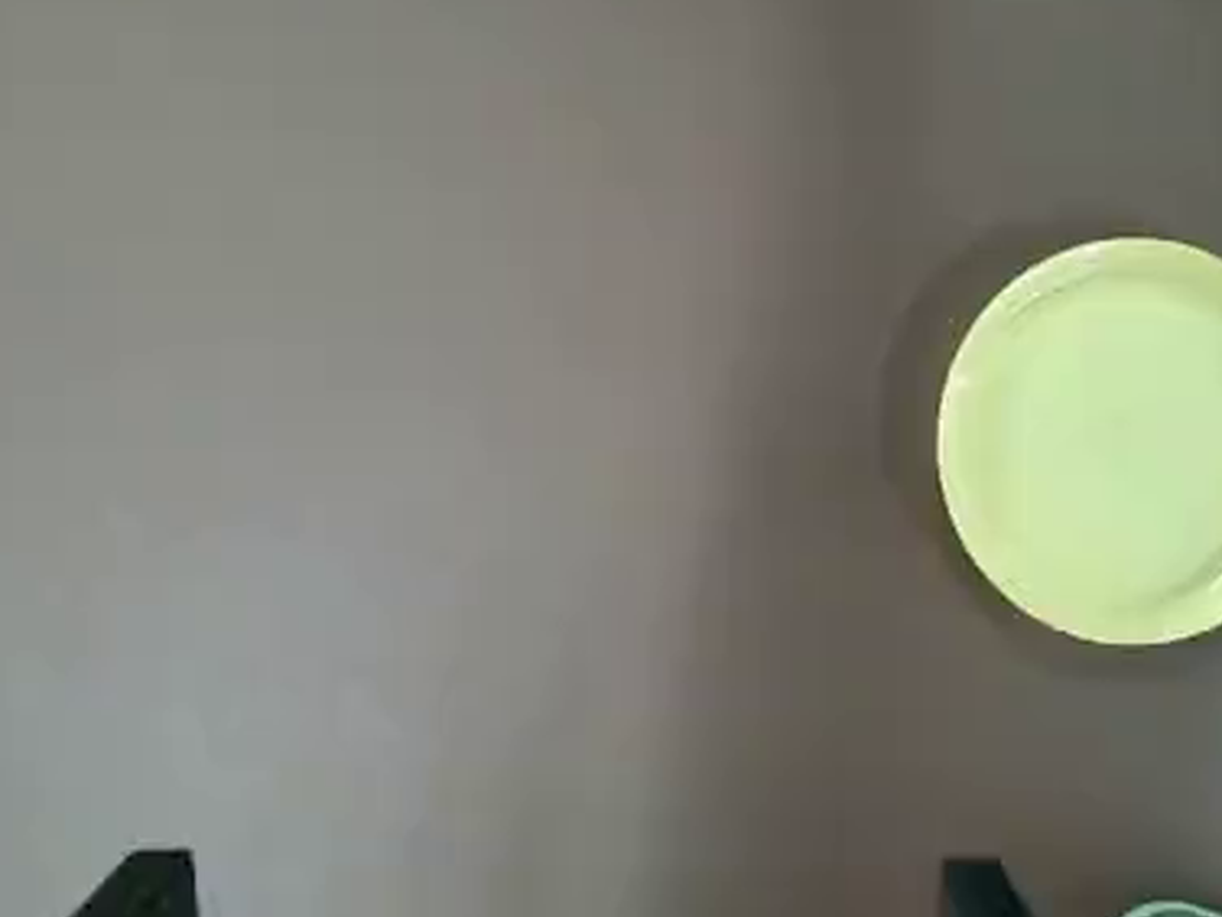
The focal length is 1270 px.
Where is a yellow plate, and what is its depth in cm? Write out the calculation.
Location: (1132, 401)
Endpoints: (1134, 239), (1134, 642)
Apparent span = 642 - 239 = 403 px
Real span ≈ 18.5 cm
Depth = focal length · real span / apparent span = 1270 · 18.5 / 403 = 58.3 cm
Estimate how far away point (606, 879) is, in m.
0.579
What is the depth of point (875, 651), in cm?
58.7
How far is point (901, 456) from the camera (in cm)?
58.8
